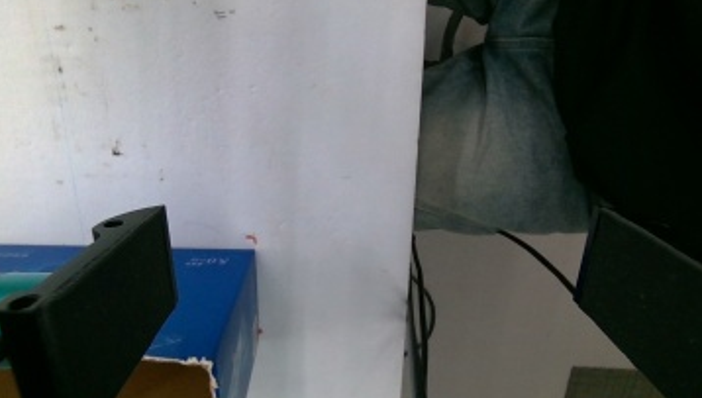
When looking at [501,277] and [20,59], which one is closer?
[20,59]

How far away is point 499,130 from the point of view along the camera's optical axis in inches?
17.64

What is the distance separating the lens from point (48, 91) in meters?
0.339

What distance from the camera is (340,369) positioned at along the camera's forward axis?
42.7cm

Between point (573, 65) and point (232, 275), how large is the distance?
363 millimetres

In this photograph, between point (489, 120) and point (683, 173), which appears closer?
point (683, 173)

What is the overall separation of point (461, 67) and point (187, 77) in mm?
309

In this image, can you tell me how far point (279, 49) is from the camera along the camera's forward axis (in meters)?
0.345

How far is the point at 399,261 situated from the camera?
1.313 ft

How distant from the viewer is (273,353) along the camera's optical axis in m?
0.417

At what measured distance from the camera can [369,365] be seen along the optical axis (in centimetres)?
42.8

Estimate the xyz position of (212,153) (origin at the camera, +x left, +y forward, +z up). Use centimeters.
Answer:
(11.9, 36.2, 3.9)

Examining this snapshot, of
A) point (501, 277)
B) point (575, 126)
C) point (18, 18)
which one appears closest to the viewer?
point (18, 18)

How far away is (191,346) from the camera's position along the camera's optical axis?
0.797ft

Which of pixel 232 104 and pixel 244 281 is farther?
pixel 232 104

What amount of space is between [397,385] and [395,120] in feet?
0.884

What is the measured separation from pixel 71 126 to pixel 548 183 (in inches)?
17.85

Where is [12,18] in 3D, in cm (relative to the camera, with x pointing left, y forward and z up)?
(26.3, 32.4, 14.0)

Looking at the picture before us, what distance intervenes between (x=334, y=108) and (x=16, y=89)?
0.258m

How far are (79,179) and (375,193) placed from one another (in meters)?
0.258

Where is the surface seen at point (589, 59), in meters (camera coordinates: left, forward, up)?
(-0.217, 0.397, 0.127)

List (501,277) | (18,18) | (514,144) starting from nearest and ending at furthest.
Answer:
(18,18) → (514,144) → (501,277)

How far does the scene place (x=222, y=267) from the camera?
34.5 centimetres
